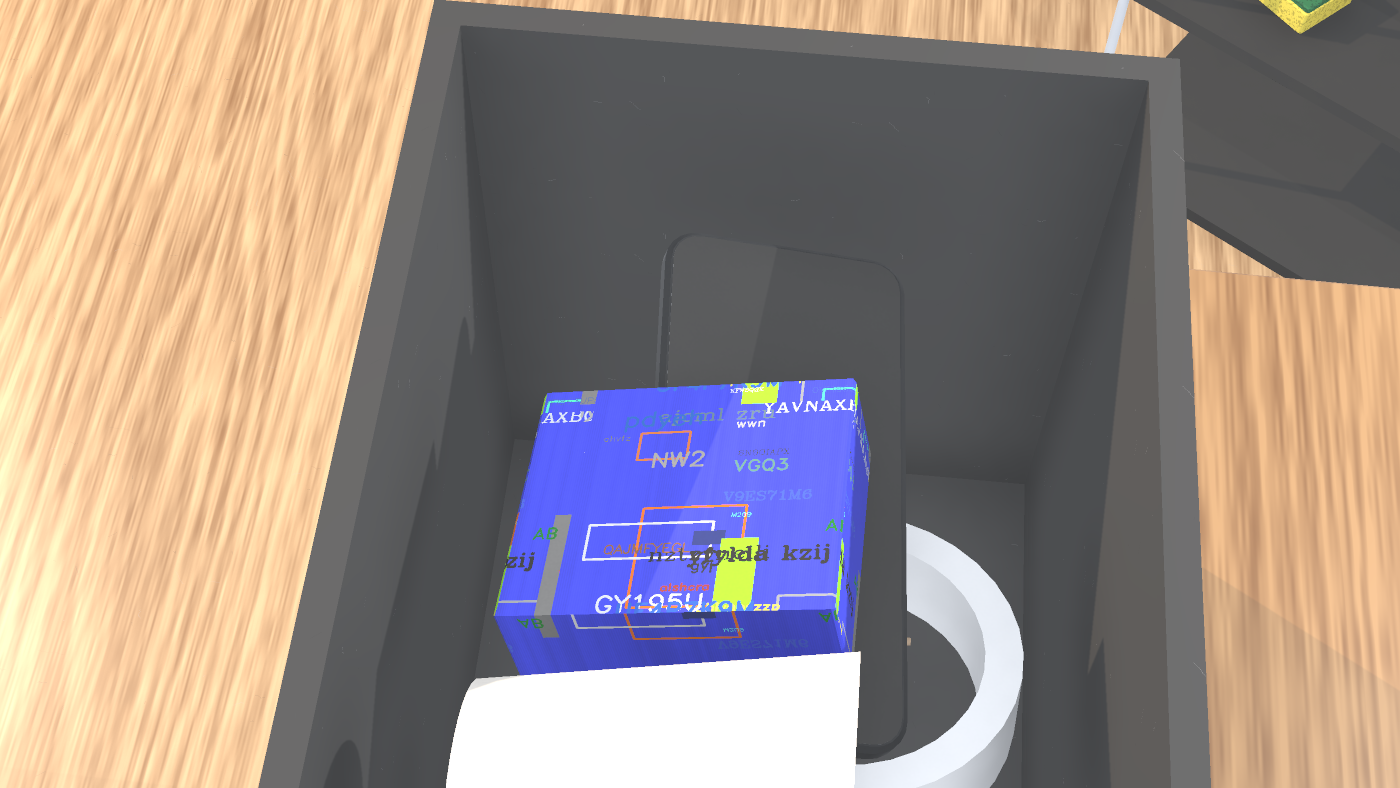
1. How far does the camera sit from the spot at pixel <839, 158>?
It's roughly 0.564m from the lens.
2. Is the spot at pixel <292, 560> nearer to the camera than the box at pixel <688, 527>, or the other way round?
The box at pixel <688, 527> is nearer.
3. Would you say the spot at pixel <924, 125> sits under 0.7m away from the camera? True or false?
true
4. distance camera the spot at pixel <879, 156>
Close to 0.561m.
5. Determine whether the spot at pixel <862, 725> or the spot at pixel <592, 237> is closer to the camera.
the spot at pixel <862, 725>
